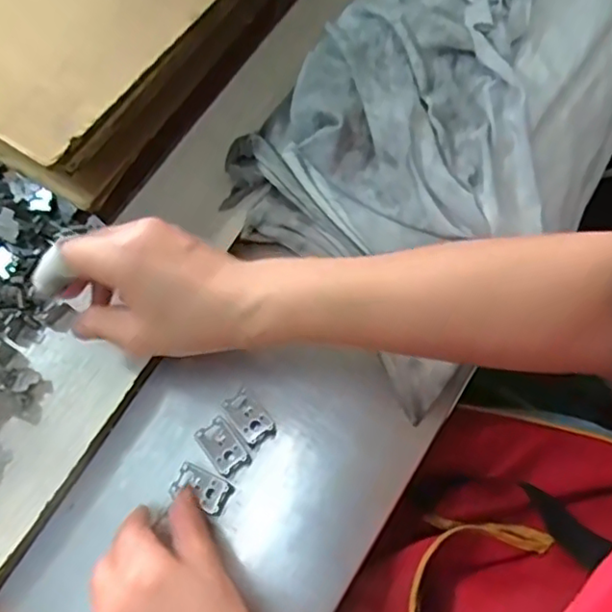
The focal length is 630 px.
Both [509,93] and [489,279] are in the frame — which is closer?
[489,279]

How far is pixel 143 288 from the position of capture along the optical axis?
0.351 m

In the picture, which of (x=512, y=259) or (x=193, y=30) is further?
(x=193, y=30)

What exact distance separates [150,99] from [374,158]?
15.8 centimetres

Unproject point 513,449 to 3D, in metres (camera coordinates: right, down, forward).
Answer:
(0.150, 0.104, 0.456)

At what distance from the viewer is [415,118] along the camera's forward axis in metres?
0.443

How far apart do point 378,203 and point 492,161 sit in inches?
3.23

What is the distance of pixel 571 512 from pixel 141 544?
0.868 feet

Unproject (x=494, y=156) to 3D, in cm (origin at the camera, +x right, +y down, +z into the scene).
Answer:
(12.9, -10.2, 43.2)

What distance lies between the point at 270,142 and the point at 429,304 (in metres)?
0.193

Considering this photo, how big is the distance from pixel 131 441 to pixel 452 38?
364 millimetres

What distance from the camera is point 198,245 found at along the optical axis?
14.51 inches

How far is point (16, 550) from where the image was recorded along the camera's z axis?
0.396 metres

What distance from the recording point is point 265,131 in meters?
0.471

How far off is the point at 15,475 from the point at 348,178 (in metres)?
0.299

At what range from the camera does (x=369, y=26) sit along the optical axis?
0.461m

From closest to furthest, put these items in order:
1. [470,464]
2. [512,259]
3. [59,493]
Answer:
1. [512,259]
2. [59,493]
3. [470,464]

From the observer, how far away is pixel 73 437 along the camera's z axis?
0.408 m

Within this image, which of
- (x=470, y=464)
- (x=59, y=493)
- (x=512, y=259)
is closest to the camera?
(x=512, y=259)

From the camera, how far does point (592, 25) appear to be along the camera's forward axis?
468 millimetres

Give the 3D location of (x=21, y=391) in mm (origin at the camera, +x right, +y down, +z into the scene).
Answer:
(-186, 56, 413)

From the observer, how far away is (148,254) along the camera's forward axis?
349 mm

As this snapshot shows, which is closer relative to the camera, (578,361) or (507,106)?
(578,361)
